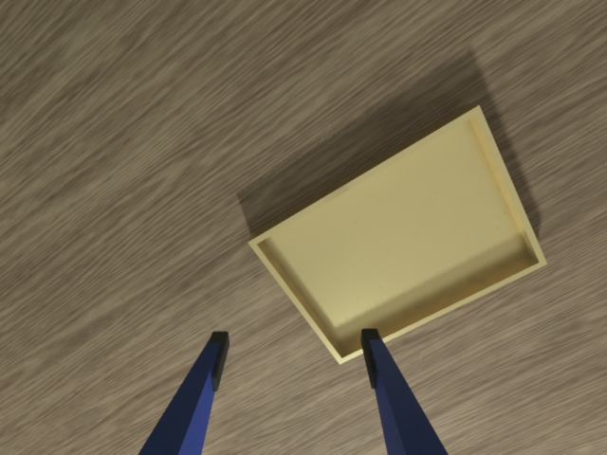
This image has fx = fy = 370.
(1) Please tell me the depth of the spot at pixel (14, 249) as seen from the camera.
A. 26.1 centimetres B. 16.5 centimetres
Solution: A.
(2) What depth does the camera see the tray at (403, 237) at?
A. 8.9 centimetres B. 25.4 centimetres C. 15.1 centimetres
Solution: B.
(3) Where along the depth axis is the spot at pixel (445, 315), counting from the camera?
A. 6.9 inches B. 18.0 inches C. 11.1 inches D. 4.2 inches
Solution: C.
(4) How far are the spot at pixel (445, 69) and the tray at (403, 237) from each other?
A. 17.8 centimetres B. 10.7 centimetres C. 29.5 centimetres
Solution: B.
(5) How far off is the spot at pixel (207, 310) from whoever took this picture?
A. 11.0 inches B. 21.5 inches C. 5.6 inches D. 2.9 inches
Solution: A.
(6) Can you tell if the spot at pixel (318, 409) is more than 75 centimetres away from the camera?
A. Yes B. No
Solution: B.
